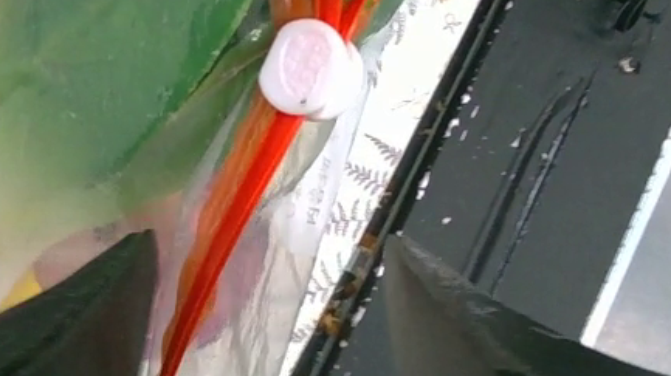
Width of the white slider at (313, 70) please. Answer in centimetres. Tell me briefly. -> The estimated width of the white slider at (313, 70) is 1.6cm.
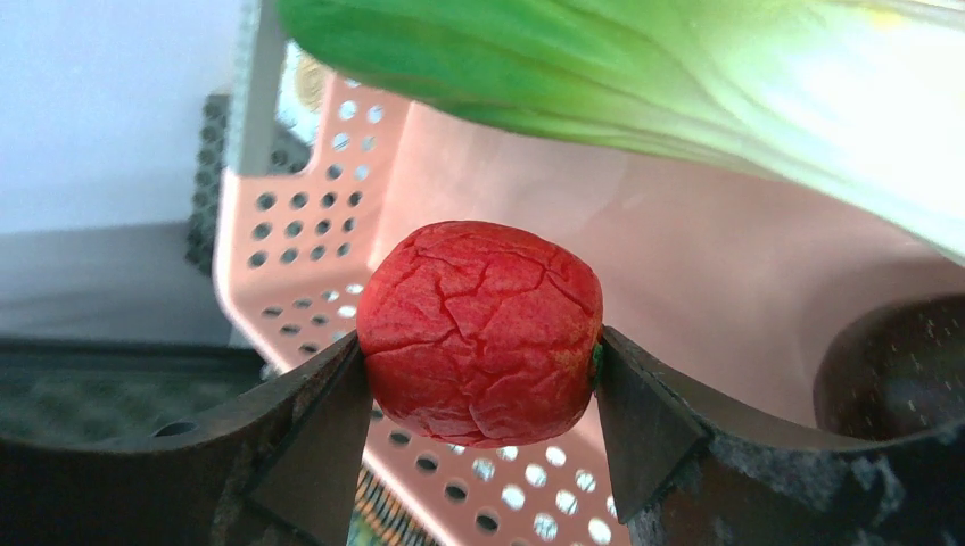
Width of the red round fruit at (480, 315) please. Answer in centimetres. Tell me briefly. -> The estimated width of the red round fruit at (480, 315) is 5.9cm.
